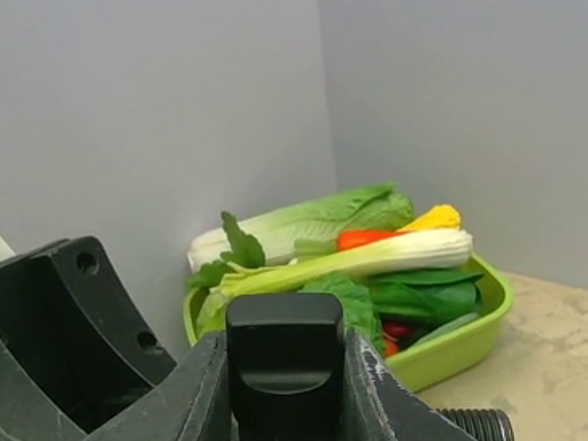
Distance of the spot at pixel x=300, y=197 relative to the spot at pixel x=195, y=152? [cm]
Roughly 21.9 centimeters
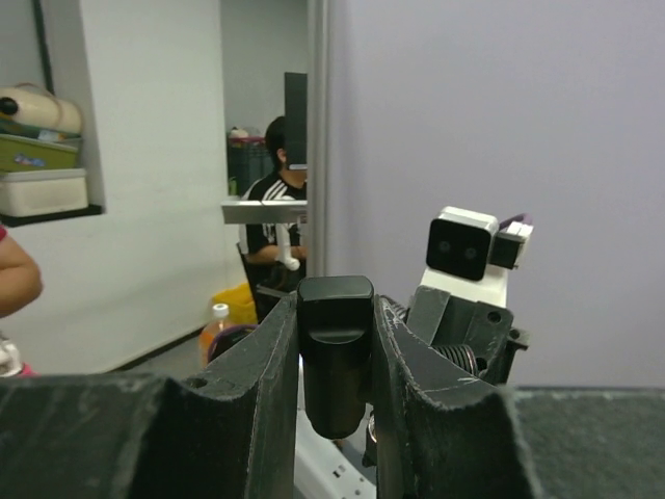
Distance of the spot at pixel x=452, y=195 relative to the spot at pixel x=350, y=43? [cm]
Roughly 29.8 centimeters
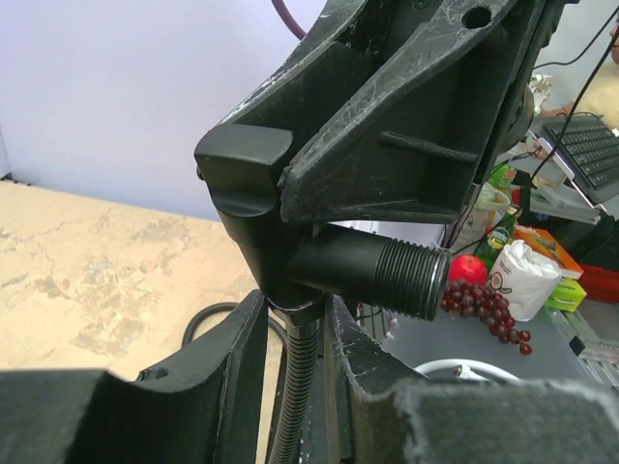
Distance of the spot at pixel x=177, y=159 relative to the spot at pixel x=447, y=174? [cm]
Roughly 81.2 centimeters
